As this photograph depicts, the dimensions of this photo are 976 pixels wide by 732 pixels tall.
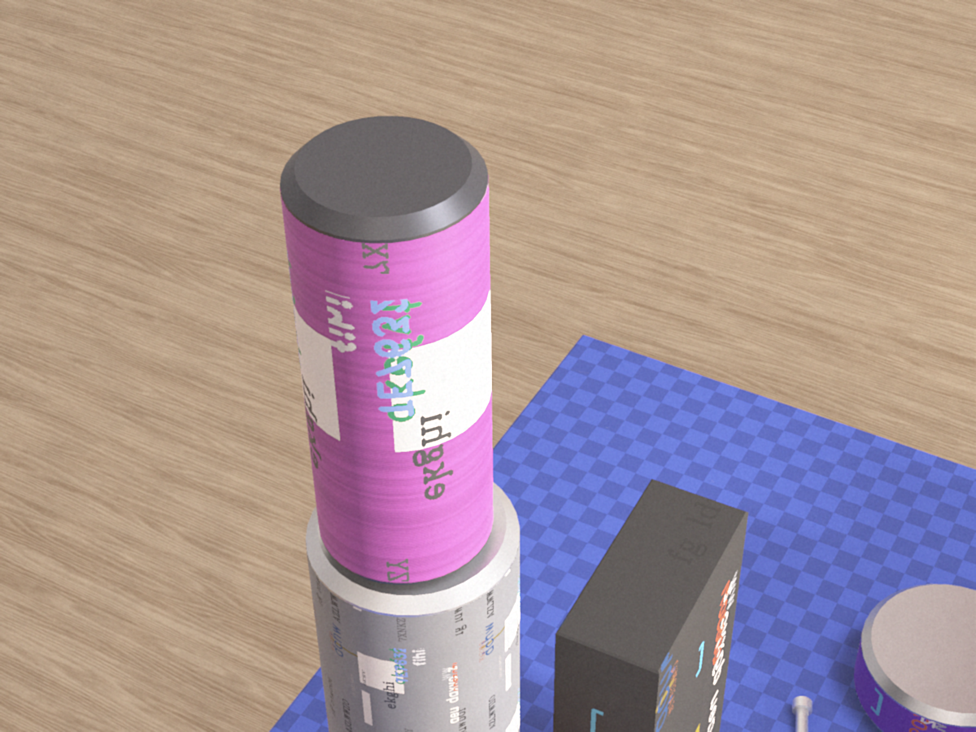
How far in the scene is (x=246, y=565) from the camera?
195.3 centimetres

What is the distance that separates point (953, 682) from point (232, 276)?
67.87 inches

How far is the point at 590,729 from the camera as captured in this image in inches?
24.87

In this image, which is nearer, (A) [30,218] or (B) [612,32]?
(A) [30,218]

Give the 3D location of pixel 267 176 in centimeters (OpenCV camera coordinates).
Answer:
(-33.7, -29.0, 254.9)

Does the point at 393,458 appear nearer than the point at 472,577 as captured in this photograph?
Yes

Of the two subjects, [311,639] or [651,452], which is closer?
[651,452]

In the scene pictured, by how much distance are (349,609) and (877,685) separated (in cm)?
36.2

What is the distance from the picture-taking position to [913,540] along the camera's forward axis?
879mm

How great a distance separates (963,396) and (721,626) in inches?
62.16

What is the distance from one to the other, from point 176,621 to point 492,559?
4.774ft

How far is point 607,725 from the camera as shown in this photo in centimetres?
62.5

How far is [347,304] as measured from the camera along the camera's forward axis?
419 millimetres

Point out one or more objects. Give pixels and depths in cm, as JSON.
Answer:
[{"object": "can", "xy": [394, 342], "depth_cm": 42.5}]

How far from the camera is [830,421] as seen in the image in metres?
0.95

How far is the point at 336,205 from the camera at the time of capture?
408 mm

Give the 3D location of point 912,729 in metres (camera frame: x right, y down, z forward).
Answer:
(0.195, 0.168, 0.766)

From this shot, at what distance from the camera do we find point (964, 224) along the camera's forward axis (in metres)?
2.44
